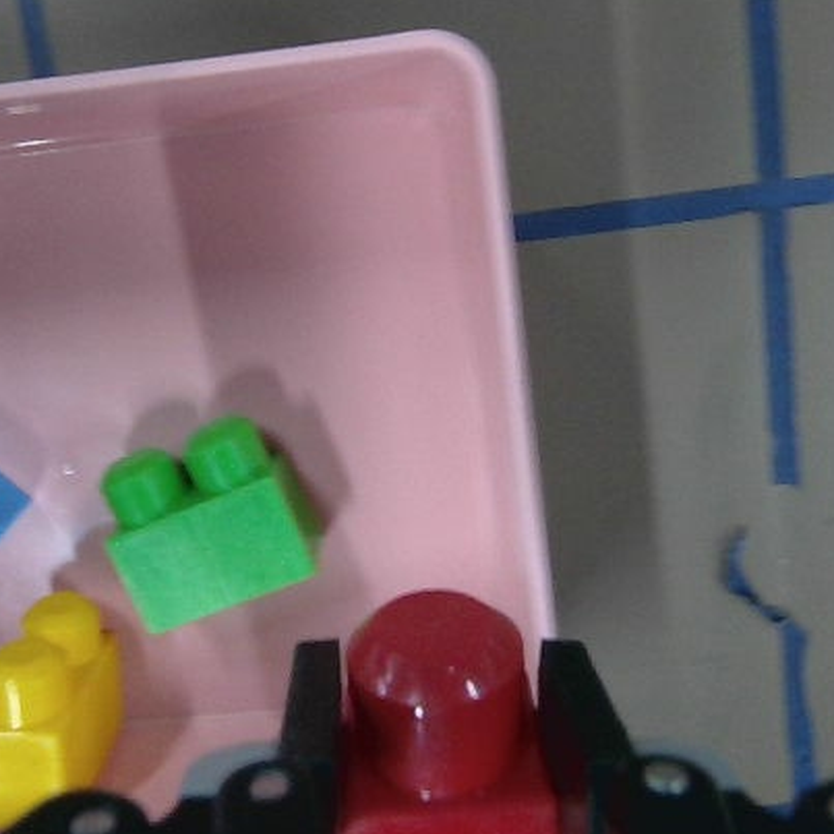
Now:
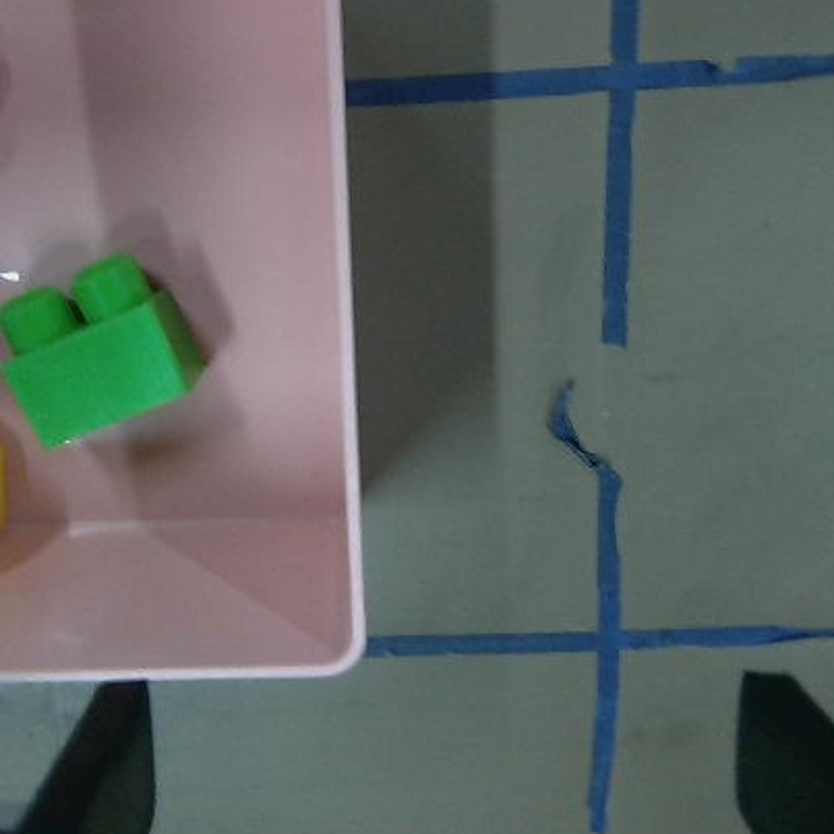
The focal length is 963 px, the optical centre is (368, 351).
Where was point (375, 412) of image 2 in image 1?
hidden
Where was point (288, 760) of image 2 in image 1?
out of view
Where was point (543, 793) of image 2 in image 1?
out of view
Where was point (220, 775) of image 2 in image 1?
out of view
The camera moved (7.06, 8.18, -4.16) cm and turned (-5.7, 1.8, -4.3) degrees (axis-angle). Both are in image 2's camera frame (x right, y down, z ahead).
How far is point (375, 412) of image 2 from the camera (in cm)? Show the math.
Same point in image 1: hidden, so can't triangulate
Depth by eye ≈ 42.7 cm
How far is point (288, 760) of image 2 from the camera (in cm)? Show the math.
Same point in image 1: out of view, so can't triangulate
Depth by eye ≈ 48.3 cm
